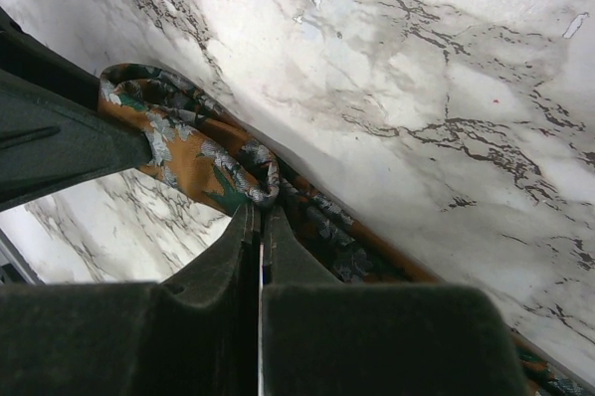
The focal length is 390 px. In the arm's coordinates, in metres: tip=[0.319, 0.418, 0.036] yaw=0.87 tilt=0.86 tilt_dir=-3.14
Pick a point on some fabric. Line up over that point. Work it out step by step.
Fabric: pixel (207, 157)
Where the gripper would land: (292, 197)
Offset right in the image ≈ -0.021 m
Offset up in the image ≈ 0.020 m
Image right, in the arm's axes = (cos(yaw), sin(yaw)) = (cos(0.87), sin(0.87)) = (0.645, 0.764)
Image up, in the arm's axes = (-sin(yaw), cos(yaw)) = (-0.764, 0.645)
Move = offset right · image right + offset up · image up = -0.021 · (0.645, 0.764) + 0.020 · (-0.764, 0.645) = (-0.029, -0.003) m
New position = tip + move = (0.319, 0.418) + (-0.029, -0.003) = (0.290, 0.415) m
Length of the move = √((-0.029)² + (-0.003)²) = 0.029 m
Lined up to begin with (within 0.02 m)? 0.029 ≥ 0.02, so no
